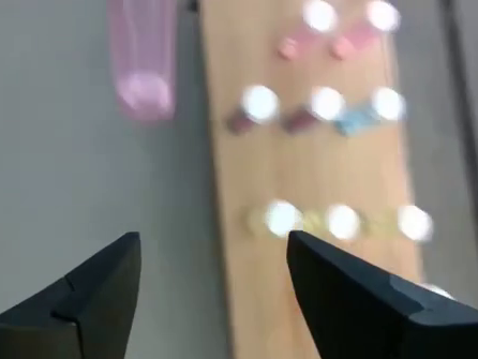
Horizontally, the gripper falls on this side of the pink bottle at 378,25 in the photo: left
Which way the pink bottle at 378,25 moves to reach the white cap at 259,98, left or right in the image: left.
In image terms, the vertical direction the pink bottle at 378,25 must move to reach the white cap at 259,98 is down.
